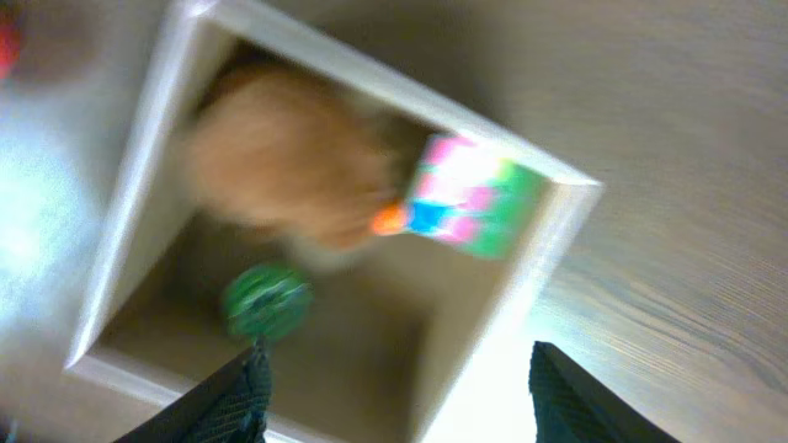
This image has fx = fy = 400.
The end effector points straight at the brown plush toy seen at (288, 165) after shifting 50 mm to the left and 15 mm up.
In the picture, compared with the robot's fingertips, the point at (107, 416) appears lower.
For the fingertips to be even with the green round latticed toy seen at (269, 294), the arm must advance 153 mm.
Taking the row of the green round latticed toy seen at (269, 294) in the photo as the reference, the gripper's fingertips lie below it.
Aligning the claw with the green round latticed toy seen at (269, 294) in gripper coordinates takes 83 mm to the left and 88 mm down.
